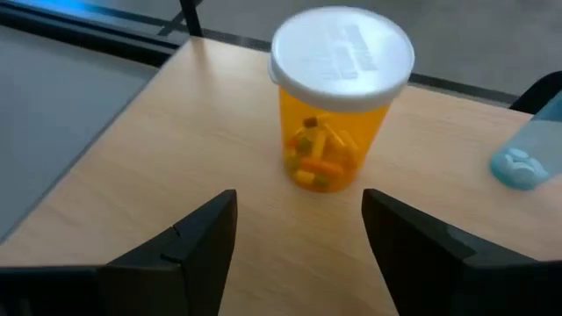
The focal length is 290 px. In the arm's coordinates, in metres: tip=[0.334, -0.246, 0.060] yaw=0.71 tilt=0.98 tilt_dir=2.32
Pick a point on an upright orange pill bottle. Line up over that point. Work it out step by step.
Upright orange pill bottle: pixel (338, 111)
Spot straight below the gripper: (305, 224)
Error right in the picture ≈ 0.009 m
Error up in the picture ≈ 0.011 m
Picture right, in the arm's axes = (cos(yaw), sin(yaw)) = (cos(0.71), sin(0.71)) = (0.758, 0.652)
Picture up, in the arm's axes = (-sin(yaw), cos(yaw)) = (-0.652, 0.758)
Move = error right × picture right + error up × picture up = 0.009 × (0.758, 0.652) + 0.011 × (-0.652, 0.758) = (0.000, 0.014) m
Goal = tip + move = (0.334, -0.246) + (0.000, 0.014) = (0.334, -0.232) m
Length of the move = √(0.000² + 0.014²) = 0.014 m
Lined up already (within 0.02 m)? 0.014 < 0.02, so yes
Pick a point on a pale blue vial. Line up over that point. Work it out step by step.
Pale blue vial: pixel (526, 158)
Spot straight below the gripper: (305, 224)
Error right in the picture ≈ 0.100 m
Error up in the picture ≈ 0.024 m
Picture right, in the arm's axes = (cos(yaw), sin(yaw)) = (cos(0.71), sin(0.71)) = (0.758, 0.652)
Picture up, in the arm's axes = (-sin(yaw), cos(yaw)) = (-0.652, 0.758)
Move = error right × picture right + error up × picture up = 0.100 × (0.758, 0.652) + 0.024 × (-0.652, 0.758) = (0.060, 0.083) m
Goal = tip + move = (0.334, -0.246) + (0.060, 0.083) = (0.394, -0.163) m
Length of the move = √(0.060² + 0.083²) = 0.102 m
Lined up already (within 0.02 m)? 0.102 ≥ 0.02, so no
